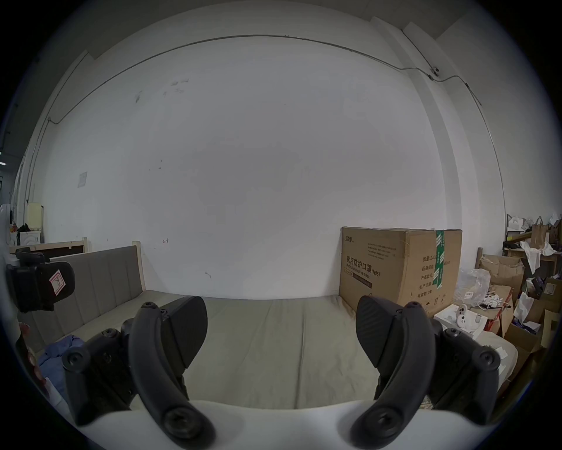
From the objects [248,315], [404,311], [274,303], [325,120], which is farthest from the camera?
[325,120]

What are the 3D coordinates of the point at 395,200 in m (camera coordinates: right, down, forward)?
(0.928, -0.199, 1.141)

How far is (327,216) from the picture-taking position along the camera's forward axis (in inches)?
43.49

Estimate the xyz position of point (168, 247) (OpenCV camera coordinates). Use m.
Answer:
(-0.797, 0.161, 1.002)

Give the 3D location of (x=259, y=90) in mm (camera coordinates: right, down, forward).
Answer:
(-173, -1094, 1054)

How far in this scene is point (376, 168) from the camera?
44.24 inches

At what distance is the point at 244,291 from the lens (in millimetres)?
1052

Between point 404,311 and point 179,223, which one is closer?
point 404,311

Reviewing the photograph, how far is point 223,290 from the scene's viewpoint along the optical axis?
1038mm

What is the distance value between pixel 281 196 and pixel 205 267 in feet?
2.299

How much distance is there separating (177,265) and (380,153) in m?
1.773

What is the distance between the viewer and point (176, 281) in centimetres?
100.5

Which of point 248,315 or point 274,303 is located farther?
point 274,303

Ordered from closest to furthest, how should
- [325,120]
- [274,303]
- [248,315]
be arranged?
[248,315]
[274,303]
[325,120]

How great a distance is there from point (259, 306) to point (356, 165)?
119.2cm

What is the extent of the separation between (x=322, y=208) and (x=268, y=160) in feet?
1.605

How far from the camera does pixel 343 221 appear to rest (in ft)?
3.657

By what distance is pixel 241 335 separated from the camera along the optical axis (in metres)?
0.641

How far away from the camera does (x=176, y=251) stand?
100.8 centimetres

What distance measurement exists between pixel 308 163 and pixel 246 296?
1.002 meters

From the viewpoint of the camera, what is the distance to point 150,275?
98.0cm

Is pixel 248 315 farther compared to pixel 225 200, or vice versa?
pixel 225 200

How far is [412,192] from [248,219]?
55.07 inches
